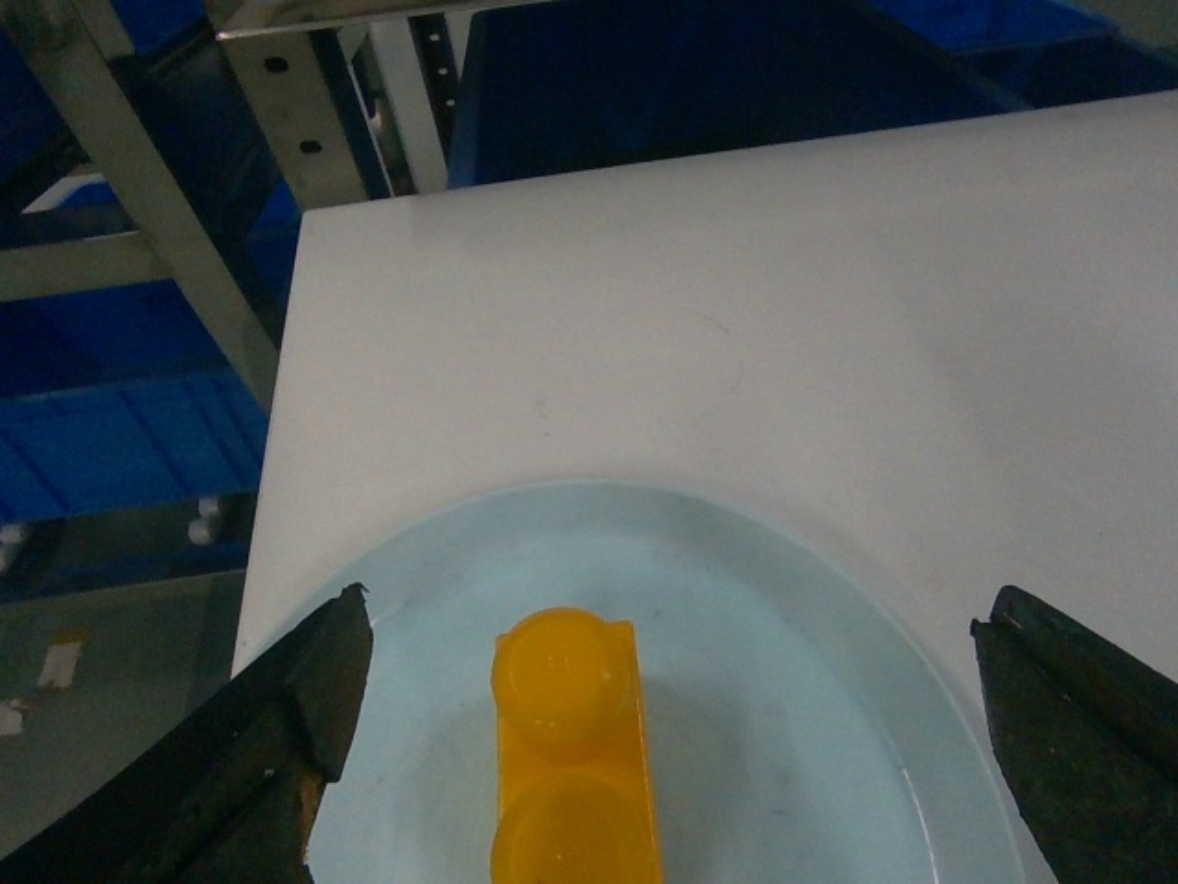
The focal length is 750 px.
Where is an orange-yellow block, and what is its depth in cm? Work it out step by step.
Location: (573, 756)
Edges: (497, 745), (646, 745)
Span in the image = 646 - 497 = 149 px
Actual span ~ 2.9 cm
Distance from the camera = focal length * actual span / span in the image = 750 * 2.9 / 149 = 14.6 cm
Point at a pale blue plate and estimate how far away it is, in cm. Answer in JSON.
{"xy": [810, 739], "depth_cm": 18.3}
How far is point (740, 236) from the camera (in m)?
0.31
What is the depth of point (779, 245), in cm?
30.5
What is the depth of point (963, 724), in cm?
17.2
